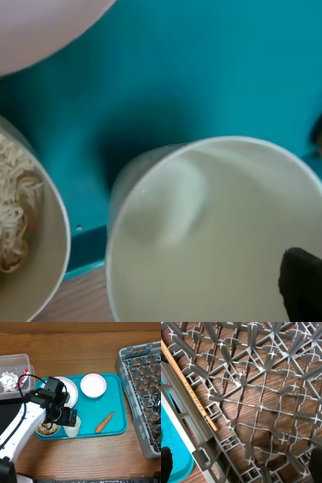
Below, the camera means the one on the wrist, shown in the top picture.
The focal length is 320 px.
**Quick one: is the smooth white cup at pixel <216, 215> leftward of the tool tip? (yes/no)**
no

**Quick one: is the cut-off bowl at pixel <57, 240> leftward of the tool tip? (yes/no)**
yes

**How far is the smooth white cup at pixel <216, 215> in front of your fingers, counting only the direction they point?**
about 6.7 centimeters

**How far ahead of the fingertips is the cut-off bowl at pixel <57, 240>, measured along the gripper's pointing direction?**
about 3.5 centimeters

